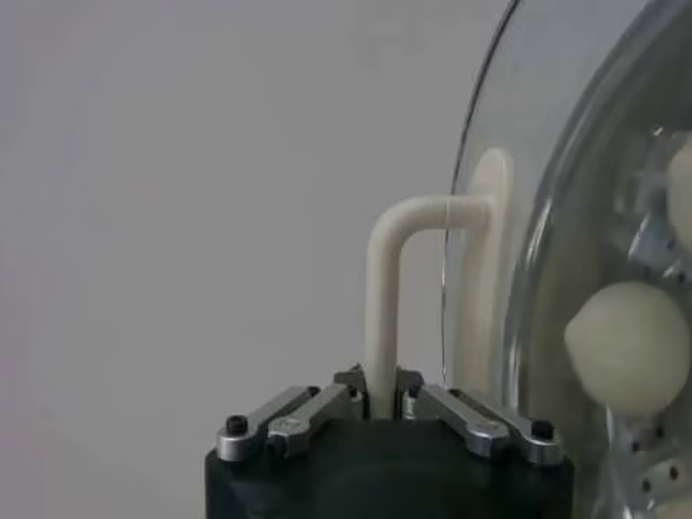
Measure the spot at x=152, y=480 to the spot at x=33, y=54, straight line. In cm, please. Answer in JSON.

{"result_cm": 50.9}

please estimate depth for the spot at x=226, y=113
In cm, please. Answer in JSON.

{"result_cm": 50.7}

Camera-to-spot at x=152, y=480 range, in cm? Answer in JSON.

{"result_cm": 56.6}

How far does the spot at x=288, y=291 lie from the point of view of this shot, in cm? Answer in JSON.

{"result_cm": 53.4}

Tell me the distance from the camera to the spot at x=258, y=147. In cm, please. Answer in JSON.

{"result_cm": 50.9}

